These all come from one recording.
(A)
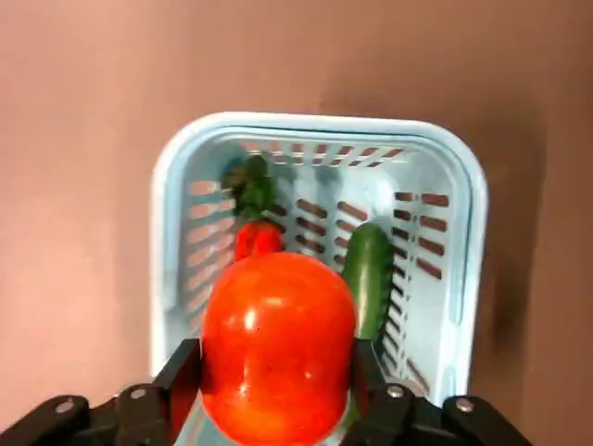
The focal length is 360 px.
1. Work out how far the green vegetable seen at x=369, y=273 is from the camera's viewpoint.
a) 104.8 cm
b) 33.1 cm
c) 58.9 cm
b) 33.1 cm
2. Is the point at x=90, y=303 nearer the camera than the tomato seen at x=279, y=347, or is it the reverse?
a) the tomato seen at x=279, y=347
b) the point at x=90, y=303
a) the tomato seen at x=279, y=347
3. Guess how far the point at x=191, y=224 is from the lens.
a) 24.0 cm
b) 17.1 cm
a) 24.0 cm
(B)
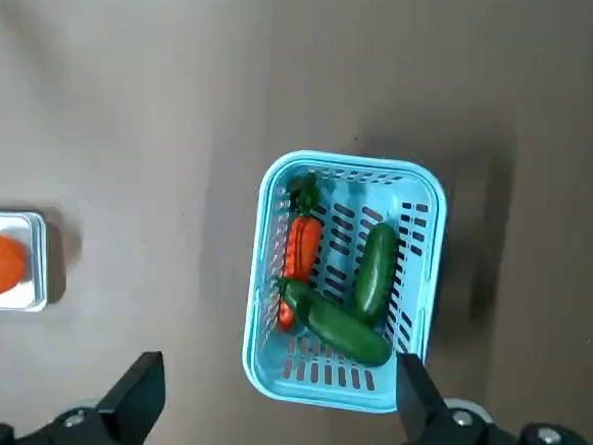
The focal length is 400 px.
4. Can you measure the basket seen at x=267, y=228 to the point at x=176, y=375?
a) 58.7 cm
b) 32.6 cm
b) 32.6 cm
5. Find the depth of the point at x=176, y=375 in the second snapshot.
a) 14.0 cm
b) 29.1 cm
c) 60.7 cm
c) 60.7 cm
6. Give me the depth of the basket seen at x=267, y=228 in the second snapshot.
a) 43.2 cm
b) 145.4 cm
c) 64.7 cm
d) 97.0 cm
a) 43.2 cm
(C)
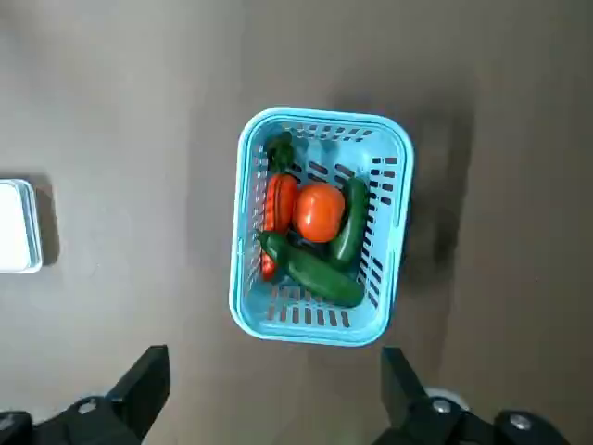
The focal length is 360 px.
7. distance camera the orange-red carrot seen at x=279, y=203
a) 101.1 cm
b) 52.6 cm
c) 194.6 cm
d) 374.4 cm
b) 52.6 cm
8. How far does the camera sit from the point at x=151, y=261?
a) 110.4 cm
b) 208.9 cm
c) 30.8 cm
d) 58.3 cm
d) 58.3 cm
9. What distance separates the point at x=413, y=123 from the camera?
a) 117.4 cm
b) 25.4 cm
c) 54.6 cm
c) 54.6 cm
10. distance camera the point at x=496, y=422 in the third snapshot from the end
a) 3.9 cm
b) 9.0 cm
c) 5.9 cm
b) 9.0 cm
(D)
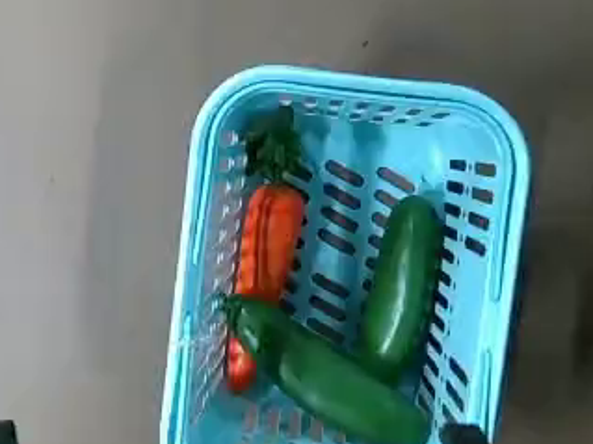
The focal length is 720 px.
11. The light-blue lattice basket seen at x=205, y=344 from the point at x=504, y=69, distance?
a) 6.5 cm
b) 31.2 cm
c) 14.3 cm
b) 31.2 cm
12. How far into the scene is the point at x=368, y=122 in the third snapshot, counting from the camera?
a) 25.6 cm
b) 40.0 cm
b) 40.0 cm
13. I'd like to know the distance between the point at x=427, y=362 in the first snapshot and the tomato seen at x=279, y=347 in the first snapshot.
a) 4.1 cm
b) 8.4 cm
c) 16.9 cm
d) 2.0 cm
c) 16.9 cm
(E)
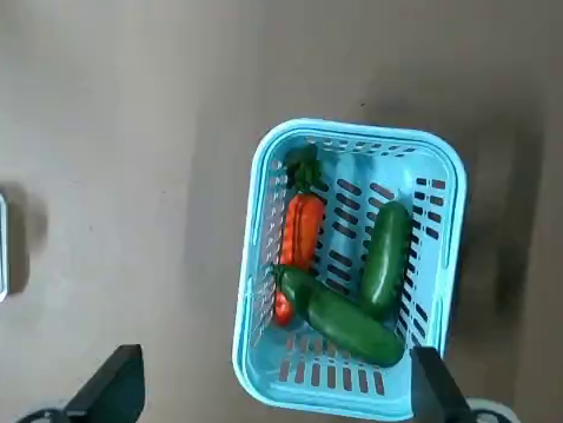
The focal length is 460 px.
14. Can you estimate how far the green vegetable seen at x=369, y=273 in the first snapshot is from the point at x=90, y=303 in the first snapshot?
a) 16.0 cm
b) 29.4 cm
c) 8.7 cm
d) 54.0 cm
b) 29.4 cm
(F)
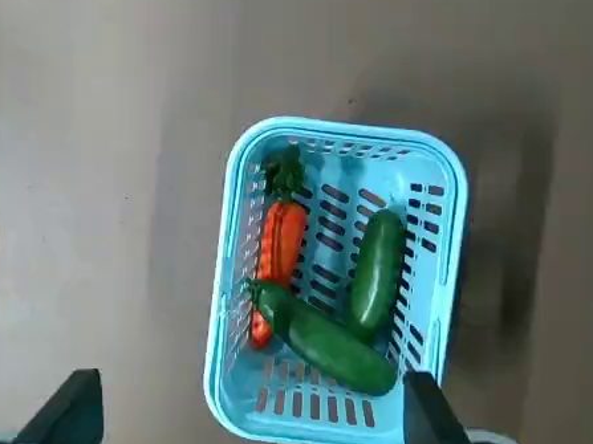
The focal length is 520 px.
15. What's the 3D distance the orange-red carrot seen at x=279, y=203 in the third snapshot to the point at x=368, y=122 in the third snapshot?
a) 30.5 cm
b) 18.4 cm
b) 18.4 cm
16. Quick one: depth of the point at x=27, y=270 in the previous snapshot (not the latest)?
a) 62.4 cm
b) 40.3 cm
a) 62.4 cm
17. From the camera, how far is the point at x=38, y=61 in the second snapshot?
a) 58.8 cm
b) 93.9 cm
a) 58.8 cm
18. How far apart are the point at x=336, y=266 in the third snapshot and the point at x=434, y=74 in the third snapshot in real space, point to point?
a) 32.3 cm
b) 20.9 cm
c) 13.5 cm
a) 32.3 cm
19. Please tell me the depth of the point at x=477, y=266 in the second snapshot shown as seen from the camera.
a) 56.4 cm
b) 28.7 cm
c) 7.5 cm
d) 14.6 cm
a) 56.4 cm
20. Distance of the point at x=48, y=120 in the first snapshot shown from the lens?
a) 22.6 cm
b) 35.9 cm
b) 35.9 cm
